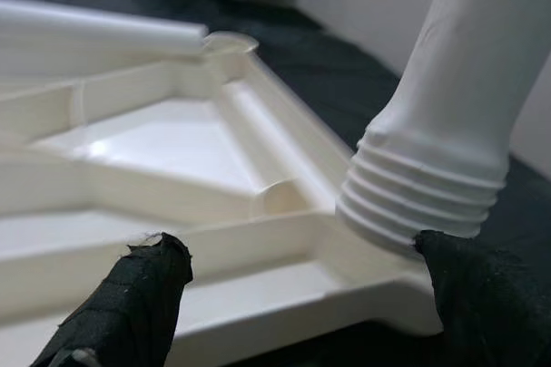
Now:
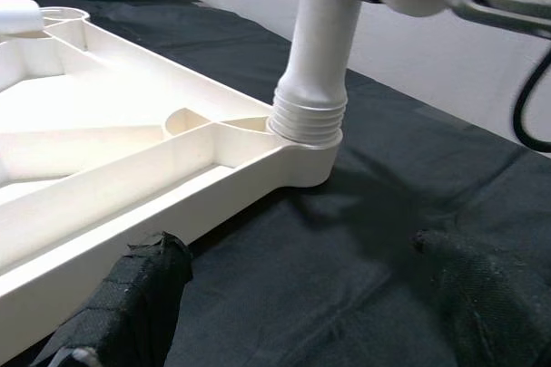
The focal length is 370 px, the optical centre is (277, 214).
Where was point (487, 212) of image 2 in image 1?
out of view
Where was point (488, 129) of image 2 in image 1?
out of view
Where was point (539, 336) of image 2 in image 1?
on the gripper
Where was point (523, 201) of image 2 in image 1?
out of view
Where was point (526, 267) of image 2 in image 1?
on the gripper
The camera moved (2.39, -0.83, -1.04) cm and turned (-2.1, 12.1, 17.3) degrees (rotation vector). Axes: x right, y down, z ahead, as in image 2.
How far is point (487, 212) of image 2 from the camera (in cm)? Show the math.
Same point in image 1: out of view, so can't triangulate
Estimated depth ≈ 29.3 cm
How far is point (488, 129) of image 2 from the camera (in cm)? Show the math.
Same point in image 1: out of view, so can't triangulate
Estimated depth ≈ 46.4 cm
